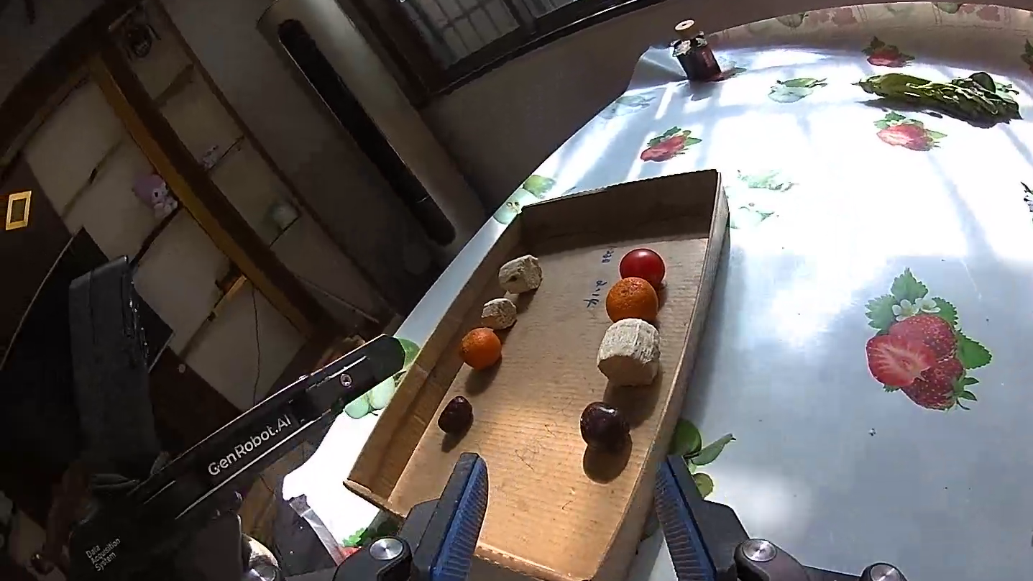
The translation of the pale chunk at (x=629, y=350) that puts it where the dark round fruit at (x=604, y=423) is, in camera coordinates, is 1.4 centimetres left, 3.7 centimetres down and 1.2 centimetres back.
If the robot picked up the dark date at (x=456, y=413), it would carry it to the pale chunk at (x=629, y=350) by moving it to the right in the frame.
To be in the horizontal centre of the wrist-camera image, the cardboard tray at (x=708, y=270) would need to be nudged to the left.
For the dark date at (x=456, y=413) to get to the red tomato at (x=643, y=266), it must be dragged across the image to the right.
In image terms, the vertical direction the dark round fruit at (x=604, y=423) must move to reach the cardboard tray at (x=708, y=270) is up.
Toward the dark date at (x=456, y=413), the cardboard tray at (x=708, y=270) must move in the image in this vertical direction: down.
